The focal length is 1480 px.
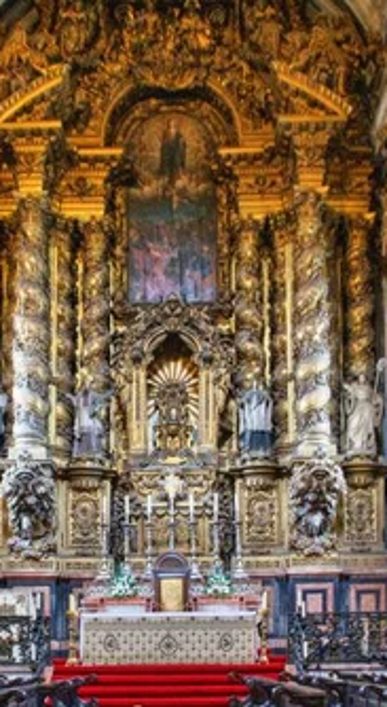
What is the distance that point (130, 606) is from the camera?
21547mm

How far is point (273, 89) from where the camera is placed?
1043 inches

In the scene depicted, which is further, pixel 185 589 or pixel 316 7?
pixel 316 7

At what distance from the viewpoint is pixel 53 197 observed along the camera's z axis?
26.4 metres

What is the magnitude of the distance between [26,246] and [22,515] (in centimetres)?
464

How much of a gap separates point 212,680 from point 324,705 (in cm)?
797

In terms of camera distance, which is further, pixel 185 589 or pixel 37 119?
pixel 37 119

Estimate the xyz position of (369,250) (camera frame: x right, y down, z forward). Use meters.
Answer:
(3.15, -1.84, 26.65)

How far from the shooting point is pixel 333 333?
85.2 feet

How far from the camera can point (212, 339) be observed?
2656 centimetres

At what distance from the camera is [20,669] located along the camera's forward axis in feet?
62.5

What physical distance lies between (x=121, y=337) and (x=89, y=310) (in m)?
0.79

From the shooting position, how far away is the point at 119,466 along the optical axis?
2612cm

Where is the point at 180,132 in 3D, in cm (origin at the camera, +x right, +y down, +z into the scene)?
(-24, -413, 2770)

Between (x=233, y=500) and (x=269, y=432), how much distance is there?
134cm

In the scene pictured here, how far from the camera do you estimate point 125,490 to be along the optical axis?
26039mm

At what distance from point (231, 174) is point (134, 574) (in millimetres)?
7459

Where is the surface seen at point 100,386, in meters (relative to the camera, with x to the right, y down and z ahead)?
(-1.64, 0.58, 26.14)

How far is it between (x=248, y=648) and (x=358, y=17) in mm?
12824

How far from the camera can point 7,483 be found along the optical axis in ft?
81.1

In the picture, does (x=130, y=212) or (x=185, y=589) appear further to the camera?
(x=130, y=212)
